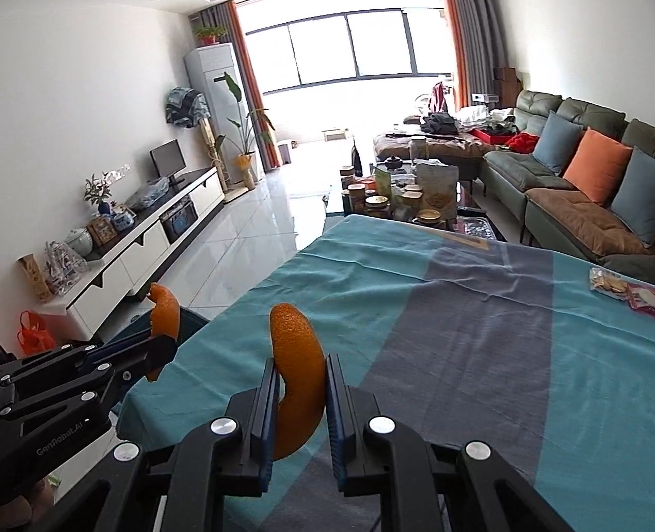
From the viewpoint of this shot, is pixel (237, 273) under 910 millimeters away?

No

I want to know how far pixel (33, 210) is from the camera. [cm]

125.5 centimeters

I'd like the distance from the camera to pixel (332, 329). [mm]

318 millimeters

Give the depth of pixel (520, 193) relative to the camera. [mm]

1571 millimeters

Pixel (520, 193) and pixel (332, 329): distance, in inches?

69.1 inches

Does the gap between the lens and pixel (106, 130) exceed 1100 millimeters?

Yes

